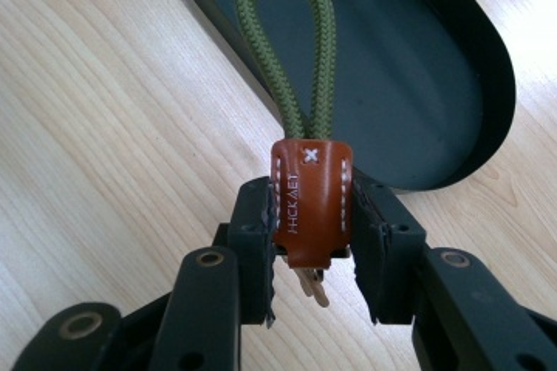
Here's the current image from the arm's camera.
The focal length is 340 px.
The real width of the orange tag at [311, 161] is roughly 20 mm.
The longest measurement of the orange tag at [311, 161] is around 36 mm.
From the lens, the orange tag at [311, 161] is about 92 mm away.
